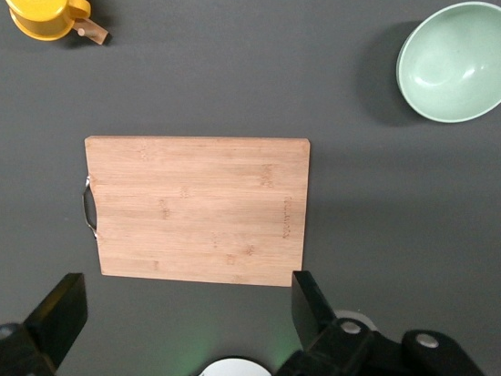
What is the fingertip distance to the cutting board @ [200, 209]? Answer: 37.5cm.
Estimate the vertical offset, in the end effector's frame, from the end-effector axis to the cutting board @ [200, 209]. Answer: 4.4cm down.
